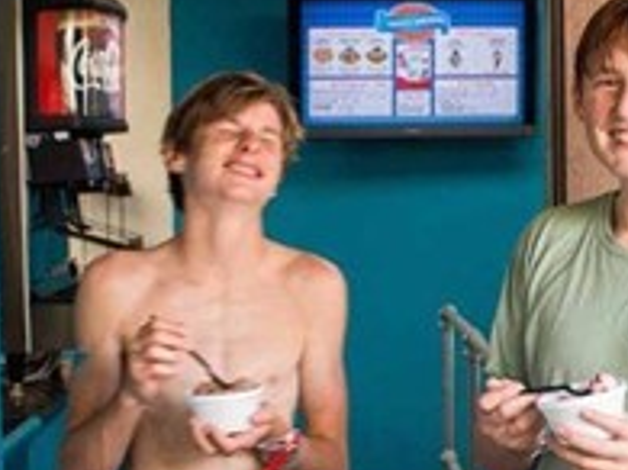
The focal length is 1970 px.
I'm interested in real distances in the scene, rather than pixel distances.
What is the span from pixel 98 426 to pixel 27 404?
162 cm

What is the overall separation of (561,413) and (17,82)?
2.91 m

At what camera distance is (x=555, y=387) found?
204 centimetres

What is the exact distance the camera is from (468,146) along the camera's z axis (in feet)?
22.0

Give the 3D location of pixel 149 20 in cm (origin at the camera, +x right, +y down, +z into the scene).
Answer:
(-56, -73, 683)

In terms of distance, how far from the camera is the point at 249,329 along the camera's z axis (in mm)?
2505

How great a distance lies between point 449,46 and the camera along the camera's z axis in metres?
6.60

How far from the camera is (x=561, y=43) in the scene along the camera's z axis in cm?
268

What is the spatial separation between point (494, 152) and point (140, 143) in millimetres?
1241

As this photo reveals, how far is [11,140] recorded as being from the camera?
14.7ft

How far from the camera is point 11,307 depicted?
174 inches

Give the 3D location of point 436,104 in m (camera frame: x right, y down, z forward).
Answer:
(0.41, -0.43, 6.59)

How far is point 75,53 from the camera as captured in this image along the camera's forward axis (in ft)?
15.9

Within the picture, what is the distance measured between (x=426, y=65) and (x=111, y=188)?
114 cm

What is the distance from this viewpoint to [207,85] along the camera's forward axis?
2.49 metres

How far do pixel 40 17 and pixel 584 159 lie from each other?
7.80 feet

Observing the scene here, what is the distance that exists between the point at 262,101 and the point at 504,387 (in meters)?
0.62

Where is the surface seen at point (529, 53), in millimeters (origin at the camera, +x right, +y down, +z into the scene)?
(722, -608, 6596)
